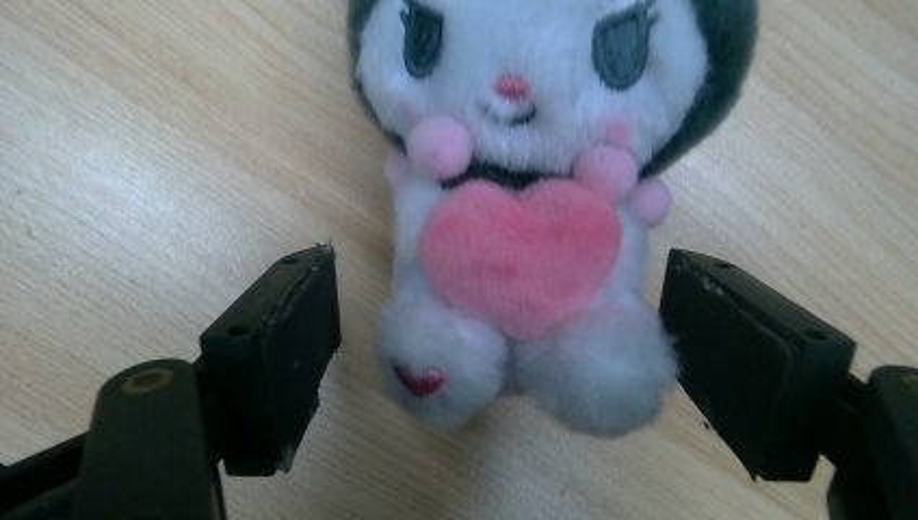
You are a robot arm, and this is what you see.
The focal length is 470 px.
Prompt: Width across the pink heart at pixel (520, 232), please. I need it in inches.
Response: The true width of the pink heart at pixel (520, 232) is 1.1 in.

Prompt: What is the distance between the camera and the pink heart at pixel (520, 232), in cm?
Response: The camera sees the pink heart at pixel (520, 232) at a depth of 6.9 cm.

